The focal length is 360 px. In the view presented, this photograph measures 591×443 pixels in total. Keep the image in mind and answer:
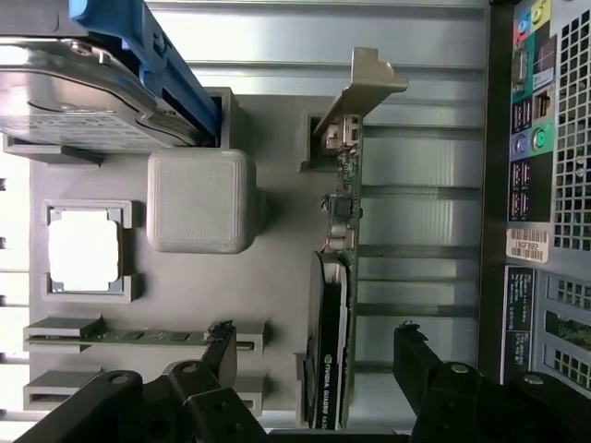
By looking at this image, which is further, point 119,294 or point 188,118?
point 119,294

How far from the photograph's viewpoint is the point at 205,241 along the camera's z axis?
9.8 cm

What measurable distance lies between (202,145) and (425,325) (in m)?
0.184

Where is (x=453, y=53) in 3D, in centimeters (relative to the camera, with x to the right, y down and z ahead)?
(10.5, -11.4, 23.8)

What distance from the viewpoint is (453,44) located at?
237 millimetres

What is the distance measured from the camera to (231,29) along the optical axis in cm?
24.2

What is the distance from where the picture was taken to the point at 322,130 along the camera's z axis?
187 millimetres

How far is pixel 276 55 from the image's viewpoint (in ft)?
0.792

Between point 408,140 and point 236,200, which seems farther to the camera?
point 408,140

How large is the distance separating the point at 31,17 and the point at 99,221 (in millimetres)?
156

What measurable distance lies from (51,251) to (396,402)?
24.6 cm

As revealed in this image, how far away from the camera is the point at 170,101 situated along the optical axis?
0.454 feet

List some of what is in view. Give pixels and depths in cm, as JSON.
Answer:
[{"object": "gpu", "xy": [334, 305], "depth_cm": 16.4}]

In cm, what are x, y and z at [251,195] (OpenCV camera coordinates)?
(-1.2, -0.9, 10.5)

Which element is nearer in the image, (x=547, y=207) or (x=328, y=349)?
(x=328, y=349)

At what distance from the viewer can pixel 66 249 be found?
0.735ft

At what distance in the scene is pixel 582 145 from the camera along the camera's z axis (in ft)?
0.549

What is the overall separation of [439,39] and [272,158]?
0.443 ft
